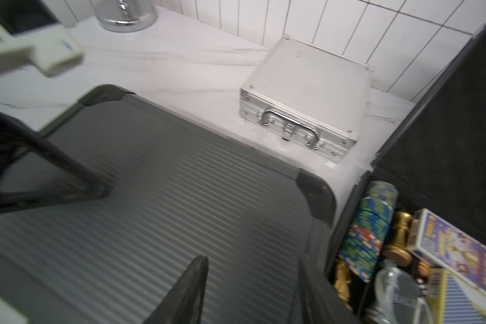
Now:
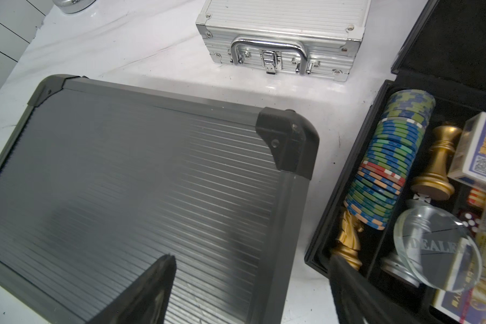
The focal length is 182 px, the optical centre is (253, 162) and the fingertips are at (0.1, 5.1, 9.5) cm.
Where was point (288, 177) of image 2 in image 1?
[319, 224]
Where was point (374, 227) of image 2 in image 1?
[362, 279]
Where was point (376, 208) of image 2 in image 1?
[364, 263]
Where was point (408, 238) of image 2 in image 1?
[385, 292]
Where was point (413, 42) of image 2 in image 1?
[386, 152]
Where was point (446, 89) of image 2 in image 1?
[403, 187]
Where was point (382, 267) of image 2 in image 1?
[366, 316]
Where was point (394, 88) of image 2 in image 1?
[373, 177]
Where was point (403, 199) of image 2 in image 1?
[378, 261]
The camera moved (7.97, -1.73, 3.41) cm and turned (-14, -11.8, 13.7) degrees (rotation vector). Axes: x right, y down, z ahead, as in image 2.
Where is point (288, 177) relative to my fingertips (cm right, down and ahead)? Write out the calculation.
Match in image 1: (319, 224)
Lens distortion: small
Without the rotation = (319, 224) rotated by (14, 11.8, -13.7) degrees = (370, 159)
Shift in x = 370 - 288 = 82 px
Pixels from centre = 370 - 253 = 117 px
Depth = (focal length * move right - pixels from centre * move ahead) / shift = (182 * 7.97 - 117 * 3.41) / 82 = (1450.54 - 398.97) / 82 = 1051.57 / 82 = 12.8 cm
Right of the camera = (x - centre x) * depth / focal length = (288 - 253) * 12.8 / 182 = 2.5 cm
Down from the camera = (y - centre y) * depth / focal length = (177 - 162) * 12.8 / 182 = 1.1 cm
Offset = (right, down, depth) - fingertips = (2.5, 1.1, 12.8) - (0.1, 5.1, 9.5) = (2.4, -4.0, 3.3) cm
Between the fingers? no
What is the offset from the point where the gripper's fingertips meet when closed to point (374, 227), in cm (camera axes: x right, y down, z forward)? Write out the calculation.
Match in image 1: (362, 279)
Lens distortion: small
Without the rotation = (362, 279) rotated by (14, 11.8, -13.7) degrees = (427, 204)
Shift in x = 427 - 374 = 53 px
Pixels from centre = 427 - 253 = 174 px
Depth = (focal length * move right - pixels from centre * move ahead) / shift = (182 * 7.97 - 174 * 3.41) / 53 = (1450.54 - 593.34) / 53 = 857.2 / 53 = 16.2 cm
Right of the camera ≈ 10.9 cm
Down from the camera ≈ 5.5 cm
Offset = (right, down, depth) - fingertips = (10.9, 5.5, 16.2) - (0.1, 5.1, 9.5) = (10.8, 0.4, 6.7) cm
Between the fingers? no
